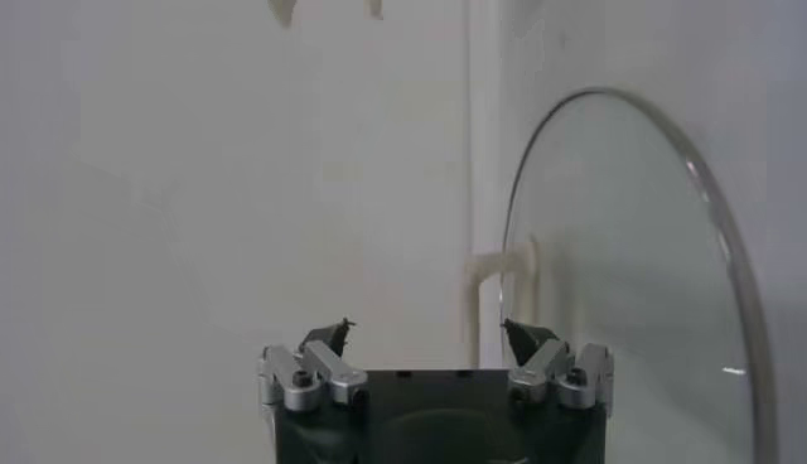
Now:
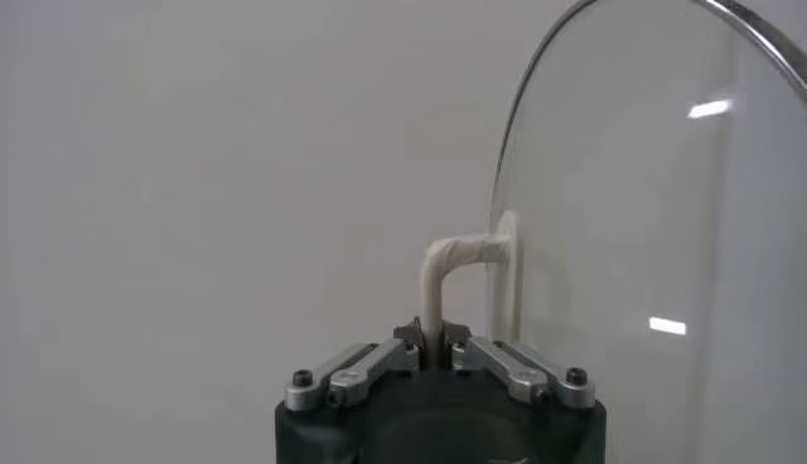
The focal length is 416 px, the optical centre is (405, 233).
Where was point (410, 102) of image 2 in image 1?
[169, 102]
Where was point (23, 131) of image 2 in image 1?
out of view
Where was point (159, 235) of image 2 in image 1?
out of view
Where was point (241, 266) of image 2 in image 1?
out of view
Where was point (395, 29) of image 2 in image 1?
[149, 33]
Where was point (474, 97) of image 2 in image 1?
[231, 95]
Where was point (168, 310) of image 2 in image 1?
out of view
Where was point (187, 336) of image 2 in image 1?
out of view
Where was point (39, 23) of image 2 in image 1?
out of view
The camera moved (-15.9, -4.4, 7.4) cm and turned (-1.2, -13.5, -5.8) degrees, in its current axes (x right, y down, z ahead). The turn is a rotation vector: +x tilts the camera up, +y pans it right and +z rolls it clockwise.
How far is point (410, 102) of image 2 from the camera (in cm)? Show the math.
Same point in image 1: (169, 102)
Lens distortion: small
With the camera's turn undone = (169, 102) rotated by (1.2, 13.5, 5.8) degrees = (297, 88)
Parallax in x = 297 - 410 = -113 px
Pixels from centre = 297 - 405 = -108 px
Depth = (focal length × move right - pixels from centre × move ahead) / parallax = (416 × (-15.9) - (-108) × 7.4) / (-113) = (-6614.4 - (-799.2)) / (-113) = -5815.2 / (-113) = 51.5 cm
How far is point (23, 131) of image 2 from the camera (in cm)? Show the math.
Same point in image 1: out of view, so can't triangulate
Depth by eye ≈ 53.2 cm
